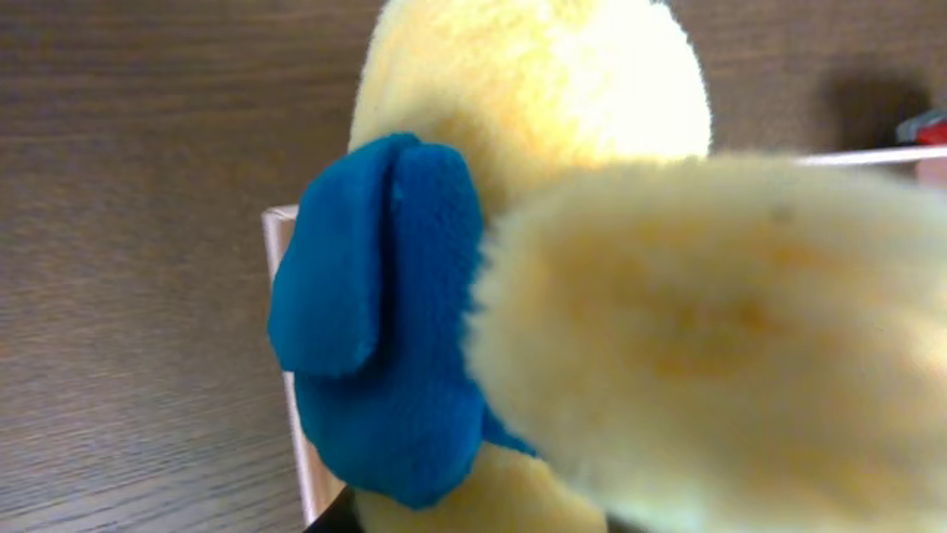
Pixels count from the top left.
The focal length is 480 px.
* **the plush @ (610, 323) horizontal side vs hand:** right
